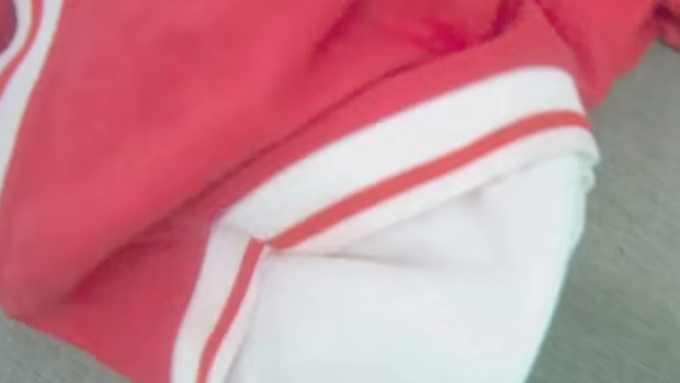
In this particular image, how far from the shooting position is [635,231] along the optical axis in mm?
153

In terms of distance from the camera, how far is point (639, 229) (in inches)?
6.02

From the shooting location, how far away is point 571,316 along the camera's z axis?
0.491 feet

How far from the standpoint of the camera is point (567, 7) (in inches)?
5.01
